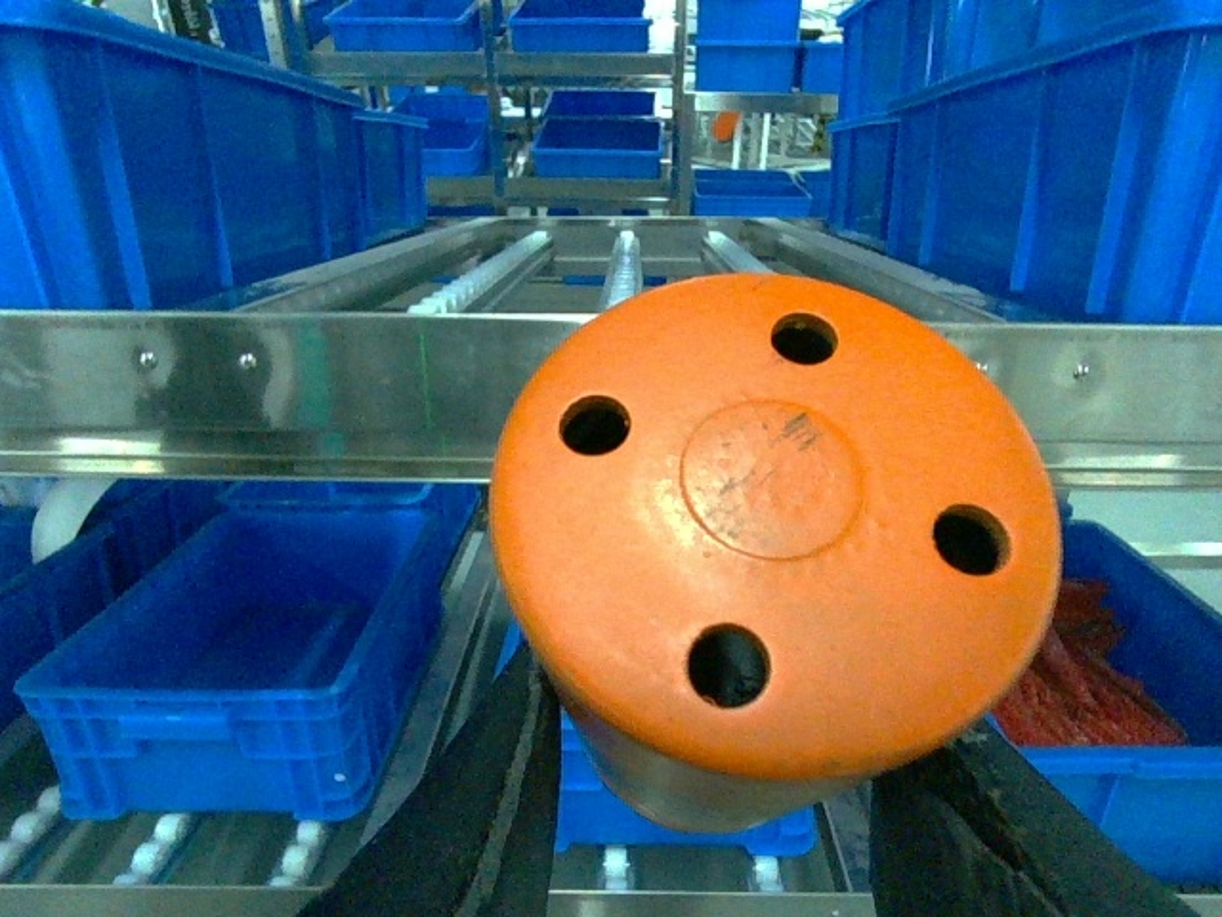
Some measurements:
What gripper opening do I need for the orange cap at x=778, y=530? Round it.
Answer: roughly 5 centimetres
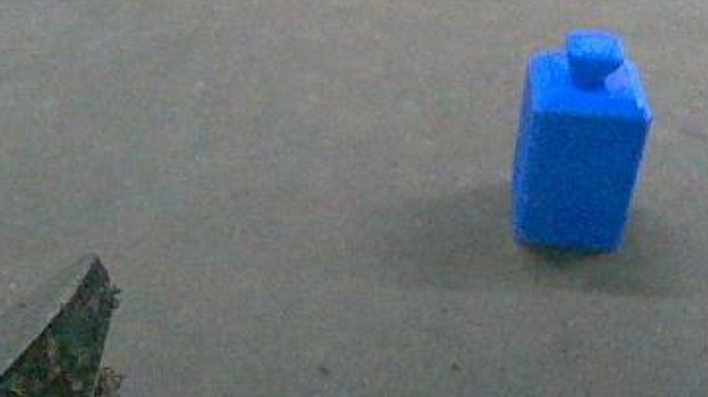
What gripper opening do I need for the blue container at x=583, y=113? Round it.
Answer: roughly 5 centimetres
